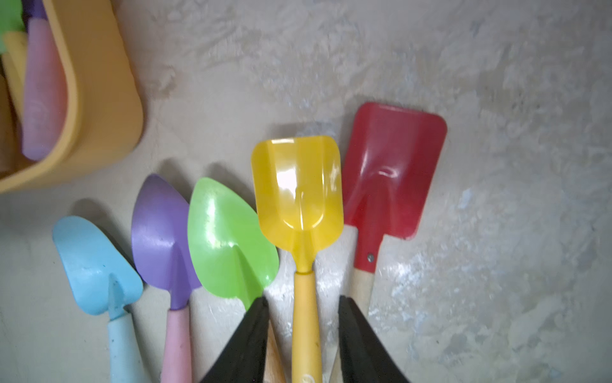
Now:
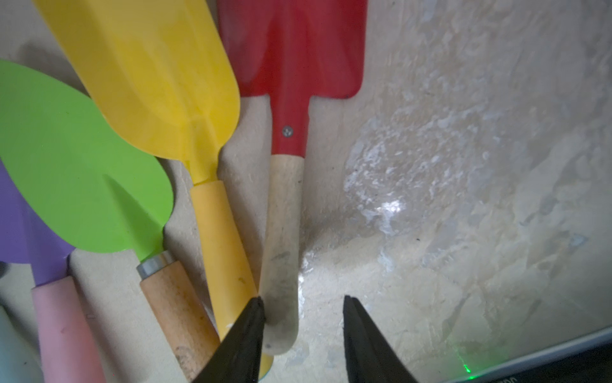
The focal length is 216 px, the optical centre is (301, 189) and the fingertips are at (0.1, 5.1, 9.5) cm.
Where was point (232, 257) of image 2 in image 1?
[314, 327]
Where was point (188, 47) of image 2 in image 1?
[315, 193]
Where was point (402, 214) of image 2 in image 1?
[428, 321]
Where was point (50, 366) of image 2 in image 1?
[169, 370]
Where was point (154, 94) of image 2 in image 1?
[289, 214]
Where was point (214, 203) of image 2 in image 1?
[309, 288]
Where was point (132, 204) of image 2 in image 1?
[249, 269]
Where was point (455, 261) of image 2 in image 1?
[462, 364]
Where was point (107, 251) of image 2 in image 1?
[223, 296]
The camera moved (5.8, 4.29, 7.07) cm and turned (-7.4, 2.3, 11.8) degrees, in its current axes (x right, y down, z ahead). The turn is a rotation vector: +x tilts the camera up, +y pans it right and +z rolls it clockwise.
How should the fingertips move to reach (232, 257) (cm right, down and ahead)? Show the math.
Match in image 1: (314, 327)
Lens distortion: small
Corrected for the turn = (314, 327) rotated by (7.4, -2.3, -11.8) degrees = (328, 286)
Shift in x = 328 - 232 = 96 px
Pixels from centre = 328 - 301 = 27 px
Depth = (focal length * move right - pixels from centre * move ahead) / shift = (216 * 5.8 - 27 * 7.07) / 96 = (1252.8 - 190.89) / 96 = 1061.91 / 96 = 11.1 cm
Right of the camera ≈ -3.5 cm
Down from the camera ≈ 3.2 cm
Offset = (right, down, depth) - fingertips = (-3.5, 3.2, 11.1) - (0.1, 5.1, 9.5) = (-3.6, -1.9, 1.6) cm
Is that point where the fingertips would close? no
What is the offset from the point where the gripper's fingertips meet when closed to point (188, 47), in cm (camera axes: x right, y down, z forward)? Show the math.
Match in image 1: (315, 193)
Lens distortion: small
Corrected for the turn = (315, 193) rotated by (7.4, -2.3, -11.8) degrees = (304, 163)
Shift in x = 304 - 188 = 116 px
Pixels from centre = 304 - 301 = 3 px
Depth = (focal length * move right - pixels from centre * move ahead) / shift = (216 * 5.8 - 3 * 7.07) / 116 = (1252.8 - 21.21) / 116 = 1231.59 / 116 = 10.6 cm
Right of the camera ≈ -5.6 cm
Down from the camera ≈ -6.5 cm
Offset = (right, down, depth) - fingertips = (-5.6, -6.5, 10.6) - (0.1, 5.1, 9.5) = (-5.7, -11.6, 1.1) cm
Is that point where the fingertips would close? no
